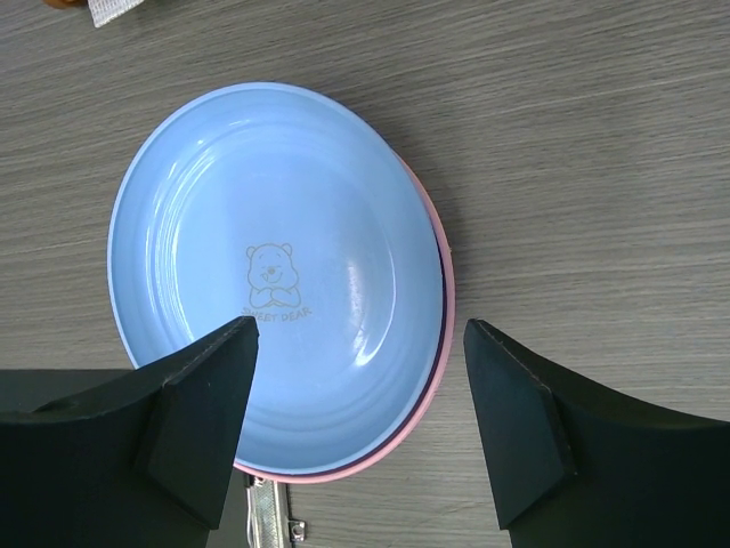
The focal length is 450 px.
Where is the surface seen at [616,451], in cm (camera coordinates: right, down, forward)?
(3.4, 2.4, 6.0)

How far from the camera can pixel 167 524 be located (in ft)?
0.279

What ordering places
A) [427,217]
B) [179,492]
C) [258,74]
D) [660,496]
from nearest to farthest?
[660,496]
[179,492]
[427,217]
[258,74]

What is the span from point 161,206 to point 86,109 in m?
0.124

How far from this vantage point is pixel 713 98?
0.212m

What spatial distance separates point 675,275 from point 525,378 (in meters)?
0.179

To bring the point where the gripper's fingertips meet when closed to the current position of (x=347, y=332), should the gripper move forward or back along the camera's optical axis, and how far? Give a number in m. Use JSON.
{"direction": "forward", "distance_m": 0.086}

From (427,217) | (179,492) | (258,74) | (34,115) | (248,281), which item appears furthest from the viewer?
(34,115)

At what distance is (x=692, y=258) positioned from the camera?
22.0 cm

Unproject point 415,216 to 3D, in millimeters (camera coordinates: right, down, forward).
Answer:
(22, -26, 203)

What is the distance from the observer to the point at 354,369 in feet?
0.775

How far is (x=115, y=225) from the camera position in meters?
0.250

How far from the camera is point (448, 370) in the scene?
10.16 inches

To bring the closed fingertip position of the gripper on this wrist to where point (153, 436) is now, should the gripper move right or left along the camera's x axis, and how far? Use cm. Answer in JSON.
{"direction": "left", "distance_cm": 3.5}

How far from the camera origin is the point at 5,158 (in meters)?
0.336

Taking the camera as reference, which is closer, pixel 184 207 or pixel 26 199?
pixel 184 207

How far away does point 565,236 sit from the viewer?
235mm

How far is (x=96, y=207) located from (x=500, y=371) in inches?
12.38

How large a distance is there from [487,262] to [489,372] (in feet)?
0.444

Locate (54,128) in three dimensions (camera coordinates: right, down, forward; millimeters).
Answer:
(-227, -105, 321)

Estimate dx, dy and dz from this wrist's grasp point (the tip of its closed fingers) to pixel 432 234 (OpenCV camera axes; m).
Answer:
(0.032, -0.035, 0.047)

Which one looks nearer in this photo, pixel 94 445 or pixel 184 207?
pixel 94 445

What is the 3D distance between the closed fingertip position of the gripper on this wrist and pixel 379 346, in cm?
8.2

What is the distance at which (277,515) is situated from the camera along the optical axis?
0.947ft

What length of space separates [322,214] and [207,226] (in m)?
0.073

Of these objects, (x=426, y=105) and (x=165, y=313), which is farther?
(x=165, y=313)

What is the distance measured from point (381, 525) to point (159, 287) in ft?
0.661
